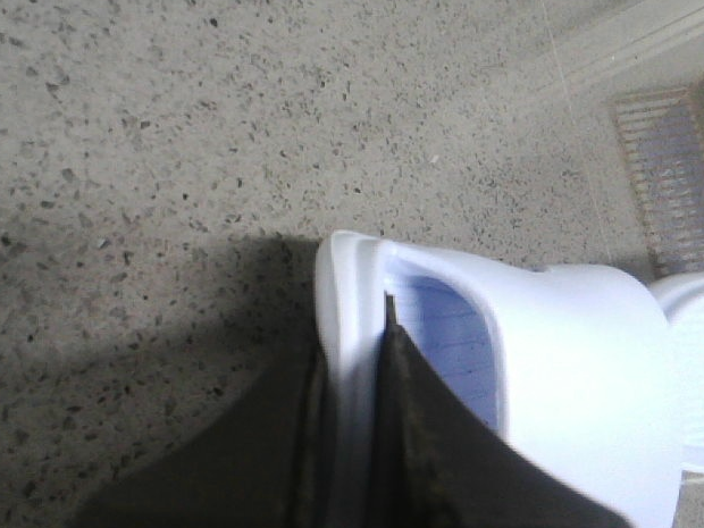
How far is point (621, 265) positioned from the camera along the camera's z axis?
0.347 m

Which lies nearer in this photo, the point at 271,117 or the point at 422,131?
the point at 271,117

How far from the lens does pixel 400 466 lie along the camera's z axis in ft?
0.264

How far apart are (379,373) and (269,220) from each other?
7.3 centimetres

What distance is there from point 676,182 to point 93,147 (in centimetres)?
47.7

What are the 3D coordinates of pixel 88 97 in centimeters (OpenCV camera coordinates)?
(-6.7, -4.2, 14.1)

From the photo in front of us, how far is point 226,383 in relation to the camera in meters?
0.149

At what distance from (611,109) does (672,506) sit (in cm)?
30.9

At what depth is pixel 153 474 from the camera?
64 millimetres

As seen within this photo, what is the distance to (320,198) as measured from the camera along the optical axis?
0.187m

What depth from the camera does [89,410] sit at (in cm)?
12.5

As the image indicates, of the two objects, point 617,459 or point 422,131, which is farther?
point 422,131

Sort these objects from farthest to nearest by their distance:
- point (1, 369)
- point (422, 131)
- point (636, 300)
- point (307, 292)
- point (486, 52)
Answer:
1. point (486, 52)
2. point (422, 131)
3. point (636, 300)
4. point (307, 292)
5. point (1, 369)

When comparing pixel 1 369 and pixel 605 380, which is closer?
pixel 1 369

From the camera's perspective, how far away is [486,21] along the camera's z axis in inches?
12.01

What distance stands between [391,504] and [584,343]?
0.105 meters

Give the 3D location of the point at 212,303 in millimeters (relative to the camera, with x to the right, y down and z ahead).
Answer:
(-38, 11, 151)

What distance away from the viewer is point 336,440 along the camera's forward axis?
0.111 meters

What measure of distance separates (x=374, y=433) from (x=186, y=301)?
6.3cm

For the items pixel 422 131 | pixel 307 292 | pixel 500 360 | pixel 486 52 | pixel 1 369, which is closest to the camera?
pixel 1 369

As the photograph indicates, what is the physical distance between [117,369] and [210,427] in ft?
0.210

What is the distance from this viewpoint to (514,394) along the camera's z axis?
0.151m

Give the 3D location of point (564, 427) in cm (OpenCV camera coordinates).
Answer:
(6.0, 4.6, 16.0)
